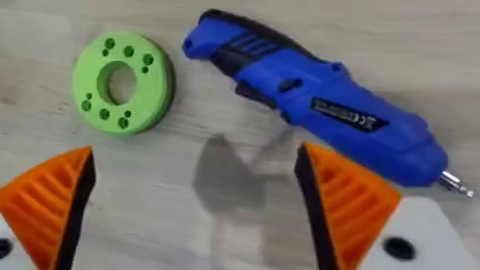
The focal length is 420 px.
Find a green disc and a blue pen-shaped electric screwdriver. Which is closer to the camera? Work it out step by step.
Green disc: at (118, 49), depth: about 35.7 cm
Blue pen-shaped electric screwdriver: at (302, 85), depth: about 29.2 cm
Comparison: 29.2 < 35.7
Closer: blue pen-shaped electric screwdriver
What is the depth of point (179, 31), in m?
0.363
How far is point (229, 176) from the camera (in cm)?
35.2
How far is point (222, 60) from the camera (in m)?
0.316
